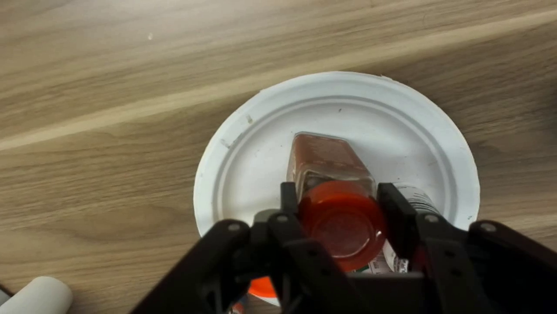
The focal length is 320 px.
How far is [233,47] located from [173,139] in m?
0.09

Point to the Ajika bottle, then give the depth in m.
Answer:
[331,163], 0.179 m

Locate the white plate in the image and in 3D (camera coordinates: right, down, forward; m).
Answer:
(394, 140), at (0.086, -0.014, 0.241)

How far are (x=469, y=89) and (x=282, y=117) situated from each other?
0.438ft

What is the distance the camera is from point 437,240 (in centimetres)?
10.4

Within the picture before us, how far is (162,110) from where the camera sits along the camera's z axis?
24.5 cm

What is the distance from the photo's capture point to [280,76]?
9.05 inches

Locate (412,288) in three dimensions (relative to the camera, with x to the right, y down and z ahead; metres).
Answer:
(0.038, 0.037, 0.091)

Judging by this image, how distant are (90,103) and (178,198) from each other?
101 mm

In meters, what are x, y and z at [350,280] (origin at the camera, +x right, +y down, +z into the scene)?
(0.020, 0.035, 0.092)

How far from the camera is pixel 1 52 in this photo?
0.770 feet

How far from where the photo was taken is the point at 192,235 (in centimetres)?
29.0

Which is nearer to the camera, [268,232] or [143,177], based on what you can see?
[268,232]

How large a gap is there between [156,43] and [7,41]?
11.0 cm

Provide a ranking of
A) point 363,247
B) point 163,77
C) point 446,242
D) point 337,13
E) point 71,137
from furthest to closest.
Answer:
point 71,137 → point 163,77 → point 337,13 → point 363,247 → point 446,242

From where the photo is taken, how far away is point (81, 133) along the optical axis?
25.6 centimetres

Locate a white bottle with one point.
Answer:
[414, 195]

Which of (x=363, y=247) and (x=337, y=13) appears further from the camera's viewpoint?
(x=337, y=13)

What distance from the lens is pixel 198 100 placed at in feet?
0.79

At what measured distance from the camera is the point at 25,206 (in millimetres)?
288
